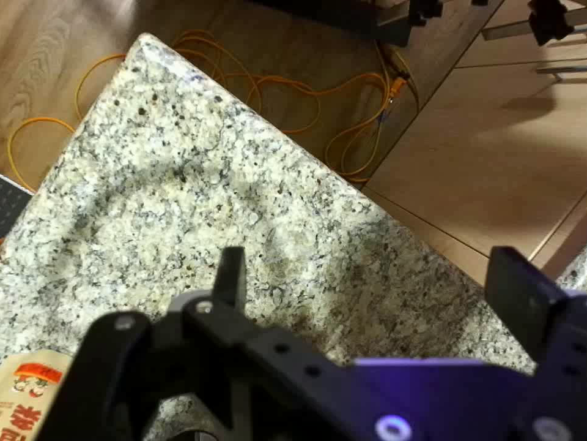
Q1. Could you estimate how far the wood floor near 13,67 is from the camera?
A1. 109.5 centimetres.

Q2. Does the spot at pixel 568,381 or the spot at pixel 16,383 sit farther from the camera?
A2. The spot at pixel 16,383.

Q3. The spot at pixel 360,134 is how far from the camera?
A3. 135.2 centimetres.

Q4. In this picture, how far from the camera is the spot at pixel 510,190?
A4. 80.2 centimetres.

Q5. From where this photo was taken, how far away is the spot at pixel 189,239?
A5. 44.1 centimetres.

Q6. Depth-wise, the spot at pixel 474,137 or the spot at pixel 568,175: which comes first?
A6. The spot at pixel 568,175.

